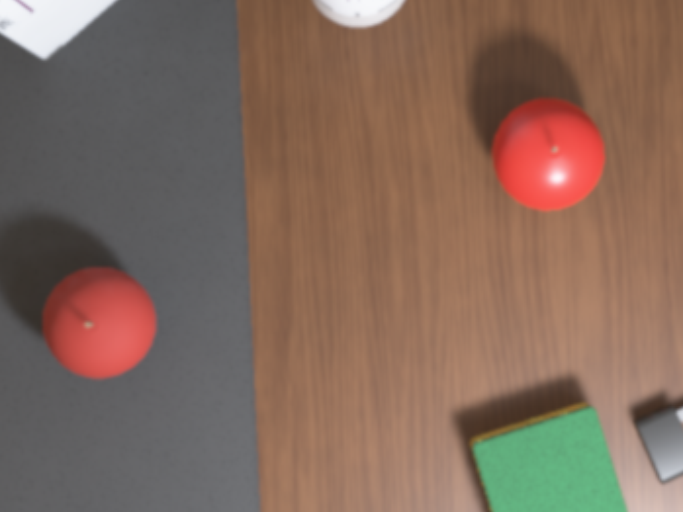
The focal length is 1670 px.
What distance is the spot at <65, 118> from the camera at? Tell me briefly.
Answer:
Looks like 95.5 cm.
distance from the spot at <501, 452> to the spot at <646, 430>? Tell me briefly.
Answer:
roughly 8.4 cm
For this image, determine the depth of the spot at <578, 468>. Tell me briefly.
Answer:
Approximately 91.8 cm.
